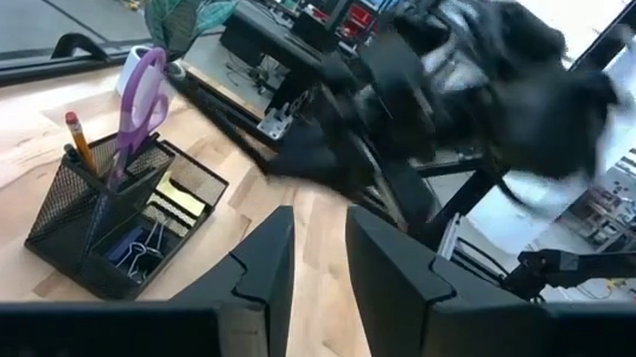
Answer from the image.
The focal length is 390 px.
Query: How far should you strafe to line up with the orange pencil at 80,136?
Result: 6.5 inches to the left
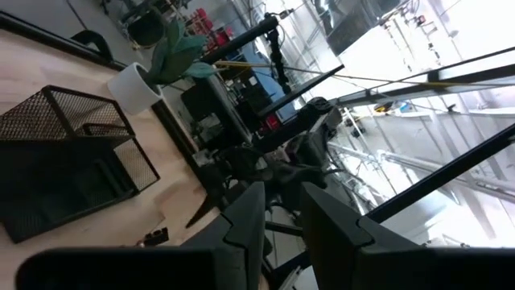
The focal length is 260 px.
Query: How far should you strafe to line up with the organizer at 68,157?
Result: 8.6 inches to the left
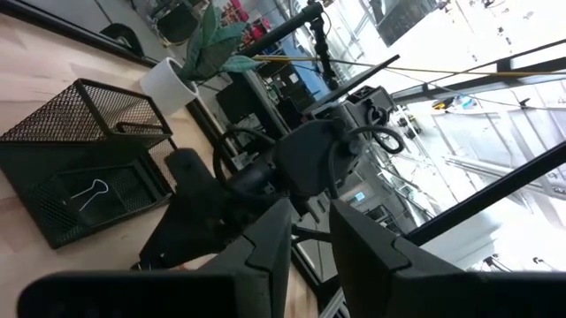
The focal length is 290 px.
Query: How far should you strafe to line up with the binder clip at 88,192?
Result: 8.2 inches to the left
